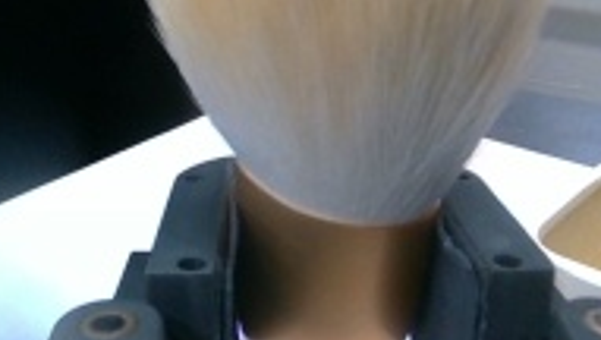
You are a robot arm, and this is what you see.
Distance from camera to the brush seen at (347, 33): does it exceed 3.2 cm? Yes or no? yes
